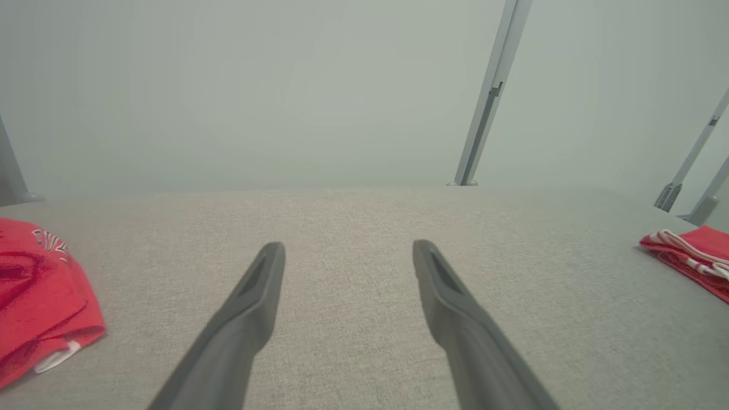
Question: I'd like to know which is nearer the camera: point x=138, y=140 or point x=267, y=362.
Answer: Closer: point x=267, y=362

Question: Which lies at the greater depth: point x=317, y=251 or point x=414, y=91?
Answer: Point x=414, y=91 is more distant.

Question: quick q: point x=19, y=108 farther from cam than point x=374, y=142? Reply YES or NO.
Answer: NO

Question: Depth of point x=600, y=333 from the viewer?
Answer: Looks like 0.263 meters.

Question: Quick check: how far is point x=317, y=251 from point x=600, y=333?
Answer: Best guess: 0.244 meters.

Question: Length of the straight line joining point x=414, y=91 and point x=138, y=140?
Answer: approx 0.554 meters

